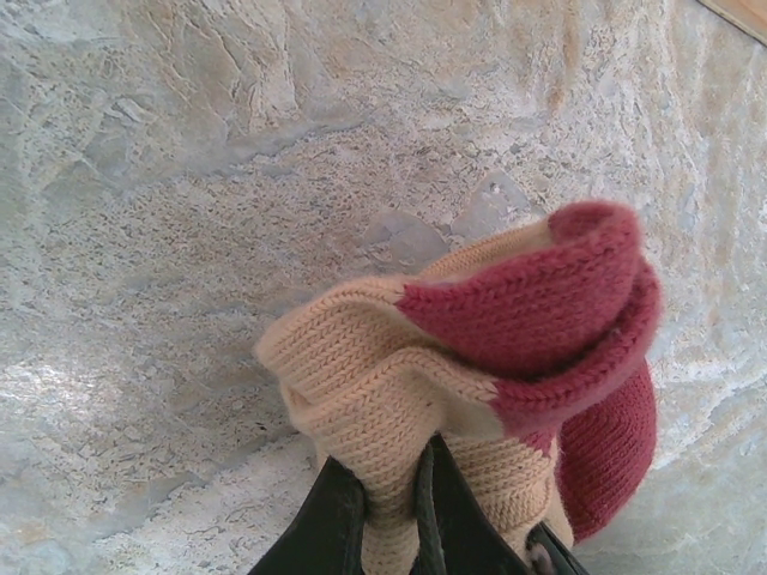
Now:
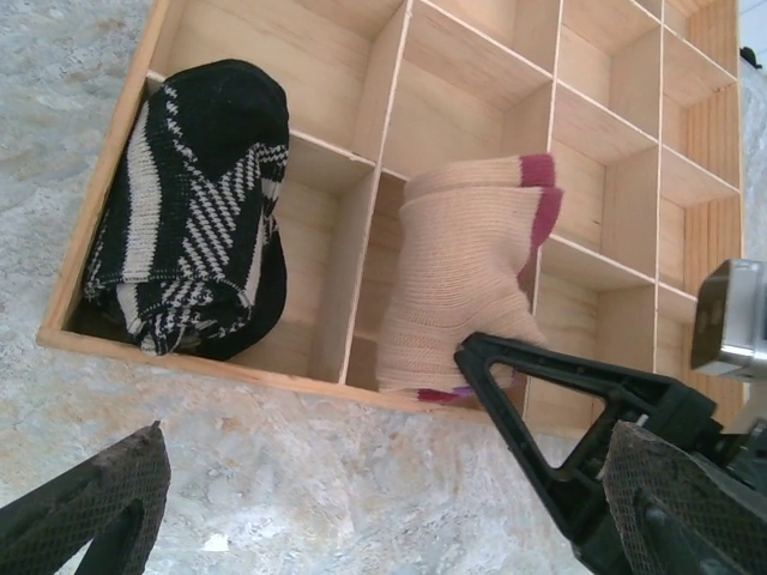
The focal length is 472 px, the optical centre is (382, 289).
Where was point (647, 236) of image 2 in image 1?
out of view
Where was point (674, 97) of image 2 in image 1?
out of view
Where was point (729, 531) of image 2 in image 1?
on the gripper
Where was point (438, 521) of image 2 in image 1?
[502, 154]
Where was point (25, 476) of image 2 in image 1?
out of view
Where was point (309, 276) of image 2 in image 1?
out of view
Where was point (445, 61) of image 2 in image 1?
out of view
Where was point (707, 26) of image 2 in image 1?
out of view
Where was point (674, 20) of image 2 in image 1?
out of view
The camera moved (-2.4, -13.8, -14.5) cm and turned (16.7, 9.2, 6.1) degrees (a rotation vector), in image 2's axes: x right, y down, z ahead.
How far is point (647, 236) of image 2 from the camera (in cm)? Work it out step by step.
Match in image 1: out of view, so can't triangulate
Estimated depth ~ 33.8 cm
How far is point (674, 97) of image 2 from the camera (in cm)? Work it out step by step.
Match in image 1: out of view, so can't triangulate
Estimated depth ~ 43.8 cm
